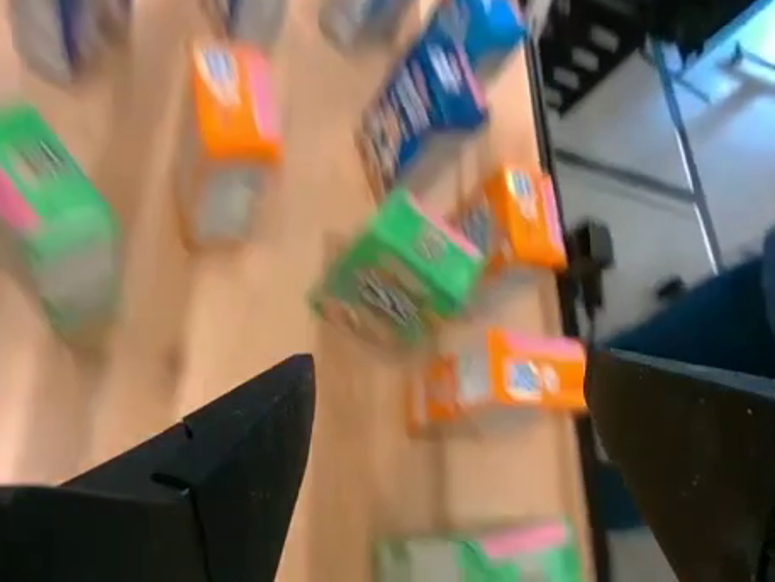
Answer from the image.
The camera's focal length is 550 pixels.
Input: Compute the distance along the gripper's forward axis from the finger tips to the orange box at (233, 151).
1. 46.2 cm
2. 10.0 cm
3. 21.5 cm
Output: 3. 21.5 cm
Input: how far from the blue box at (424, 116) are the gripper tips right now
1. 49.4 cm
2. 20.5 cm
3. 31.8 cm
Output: 3. 31.8 cm
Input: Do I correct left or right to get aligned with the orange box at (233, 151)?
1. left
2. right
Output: 1. left
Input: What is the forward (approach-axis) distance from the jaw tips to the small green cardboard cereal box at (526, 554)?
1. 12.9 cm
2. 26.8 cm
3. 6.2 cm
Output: 1. 12.9 cm
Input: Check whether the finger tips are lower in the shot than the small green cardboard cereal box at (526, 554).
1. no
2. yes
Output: 1. no
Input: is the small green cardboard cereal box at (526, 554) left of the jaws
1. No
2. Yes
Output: 1. No
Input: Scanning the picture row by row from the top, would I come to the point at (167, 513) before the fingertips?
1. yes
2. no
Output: 2. no
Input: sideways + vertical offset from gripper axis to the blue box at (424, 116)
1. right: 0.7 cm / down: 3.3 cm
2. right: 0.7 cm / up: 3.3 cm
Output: 2. right: 0.7 cm / up: 3.3 cm
